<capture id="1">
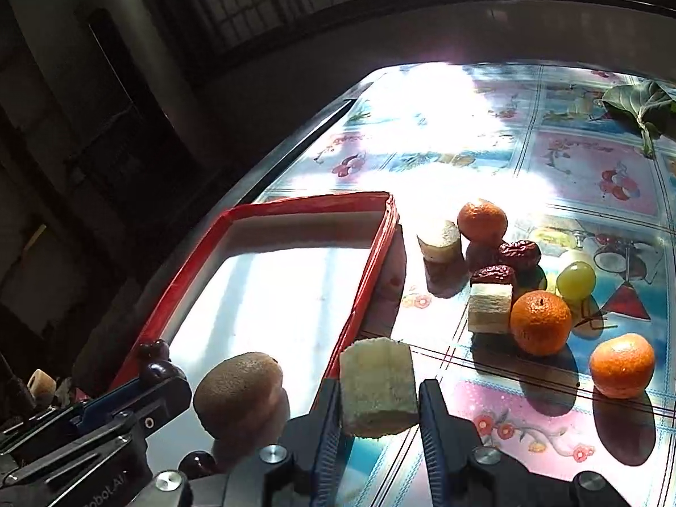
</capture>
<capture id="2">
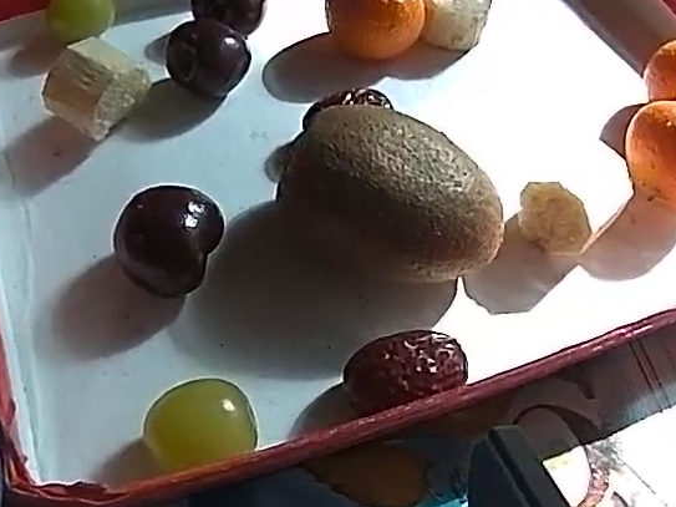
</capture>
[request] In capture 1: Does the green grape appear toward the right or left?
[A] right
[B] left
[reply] [A]
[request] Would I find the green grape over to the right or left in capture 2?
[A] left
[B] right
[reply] [A]
